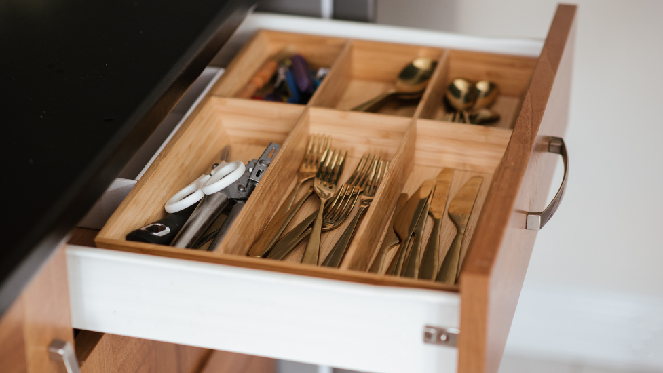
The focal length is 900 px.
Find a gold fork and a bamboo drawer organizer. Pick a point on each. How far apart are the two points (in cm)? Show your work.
Gold fork: pixel (285, 209), depth ~ 86.2 cm
Bamboo drawer organizer: pixel (347, 132), depth ~ 94.8 cm
Difference in the image plane ~ 9.9 cm
Depth difference = 94.8 - 86.2 = 8.6 cm
Straight-line distance = sqrt(difference in the image plane**2 + depth difference**2) = sqrt(9.9**2 + 8.6**2) = 13.1 cm
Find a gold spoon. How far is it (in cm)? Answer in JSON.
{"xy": [404, 85], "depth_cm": 106.8}
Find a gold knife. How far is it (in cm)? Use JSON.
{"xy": [436, 216], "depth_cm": 85.0}
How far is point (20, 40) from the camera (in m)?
0.875
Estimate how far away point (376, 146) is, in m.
0.946
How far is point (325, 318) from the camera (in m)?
0.720
